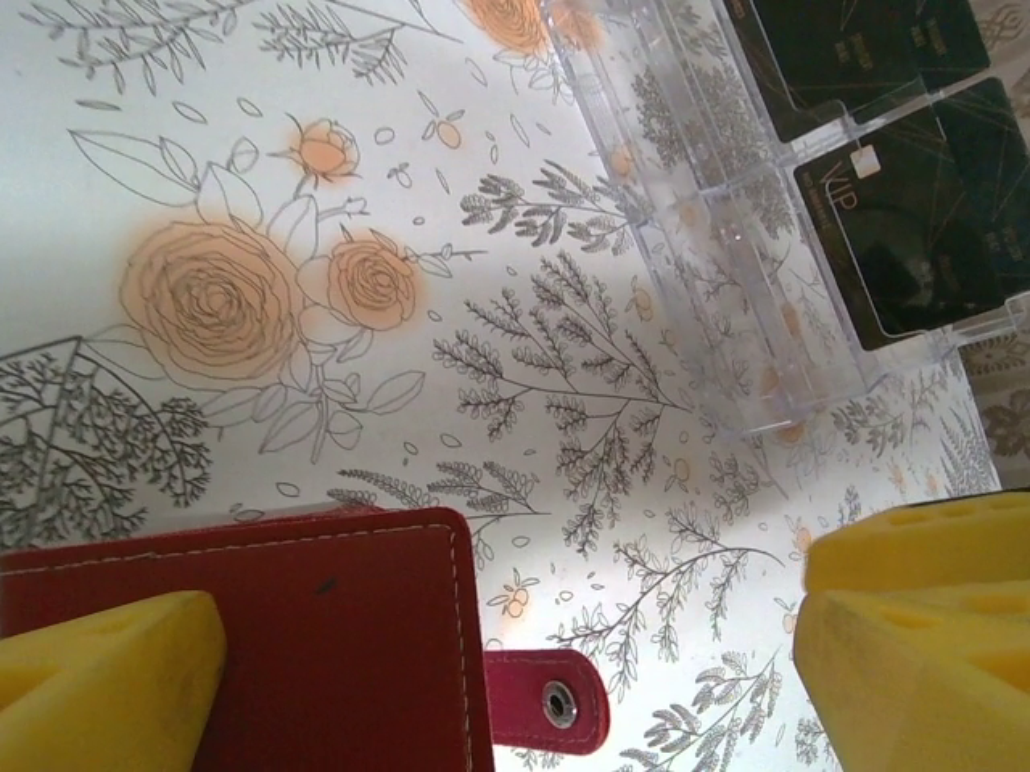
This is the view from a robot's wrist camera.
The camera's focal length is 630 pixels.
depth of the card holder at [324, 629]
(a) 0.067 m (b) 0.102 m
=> b
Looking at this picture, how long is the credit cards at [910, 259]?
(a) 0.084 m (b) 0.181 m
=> a
